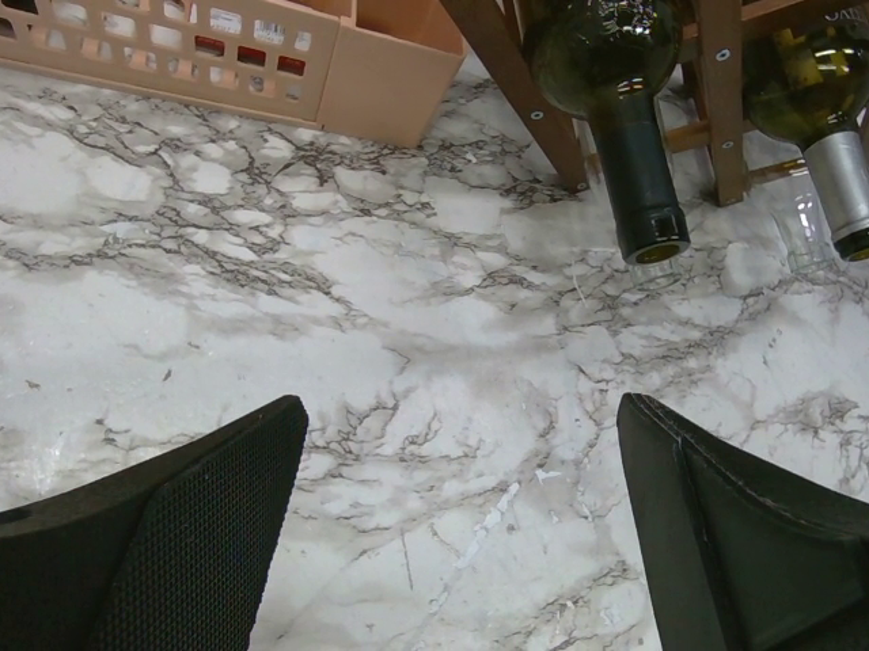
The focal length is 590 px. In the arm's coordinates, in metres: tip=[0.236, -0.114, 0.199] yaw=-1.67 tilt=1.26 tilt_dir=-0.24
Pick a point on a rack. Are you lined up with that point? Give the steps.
Rack: pixel (723, 82)
Spot straight below the gripper: (328, 484)
Gap right in the picture ≈ 0.178 m
Gap up in the picture ≈ 0.217 m
Picture right, in the arm's axes = (cos(yaw), sin(yaw)) = (cos(-1.67), sin(-1.67)) = (-0.099, -0.995)
Picture up, in the arm's axes = (-sin(yaw), cos(yaw)) = (0.995, -0.099)
Move = gap right × picture right + gap up × picture up = 0.178 × (-0.099, -0.995) + 0.217 × (0.995, -0.099) = (0.198, -0.199) m
Goal = tip + move = (0.236, -0.114) + (0.198, -0.199) = (0.434, -0.313) m
Distance to move = √(0.198² + (-0.199)²) = 0.281 m
Lined up (within 0.02 m)? 0.281 ≥ 0.02, so no
